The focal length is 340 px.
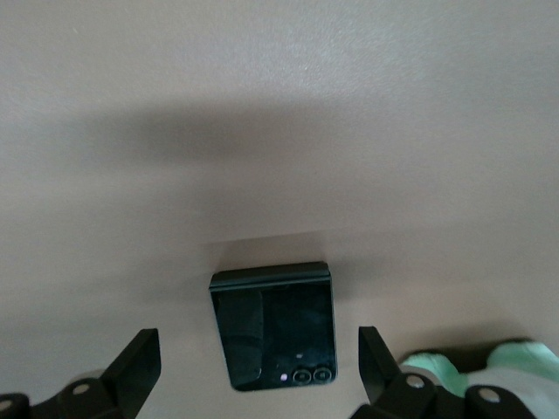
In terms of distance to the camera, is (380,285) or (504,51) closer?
(504,51)

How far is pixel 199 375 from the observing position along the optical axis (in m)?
0.238

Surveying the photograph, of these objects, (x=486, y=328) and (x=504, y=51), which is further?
(x=486, y=328)

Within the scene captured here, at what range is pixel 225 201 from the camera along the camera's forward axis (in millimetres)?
196

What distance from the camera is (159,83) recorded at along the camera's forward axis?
0.175 metres

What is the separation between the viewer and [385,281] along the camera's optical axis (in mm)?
214

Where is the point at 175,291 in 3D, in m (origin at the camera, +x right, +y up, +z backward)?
(-0.068, -0.052, -0.216)

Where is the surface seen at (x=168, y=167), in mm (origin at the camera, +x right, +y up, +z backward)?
(-64, 25, -189)

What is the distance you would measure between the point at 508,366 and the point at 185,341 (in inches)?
8.24

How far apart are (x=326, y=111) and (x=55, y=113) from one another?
0.145m

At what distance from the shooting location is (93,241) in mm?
203

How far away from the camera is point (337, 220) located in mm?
201

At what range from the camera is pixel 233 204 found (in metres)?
0.197

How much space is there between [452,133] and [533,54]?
53 millimetres

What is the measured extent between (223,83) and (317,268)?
0.383 ft

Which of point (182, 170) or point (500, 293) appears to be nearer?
point (182, 170)

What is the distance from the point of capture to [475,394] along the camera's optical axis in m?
0.096

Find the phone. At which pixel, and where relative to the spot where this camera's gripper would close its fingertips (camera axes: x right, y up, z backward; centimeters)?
[273, 325], offset (0.6, -1.2, -4.7)
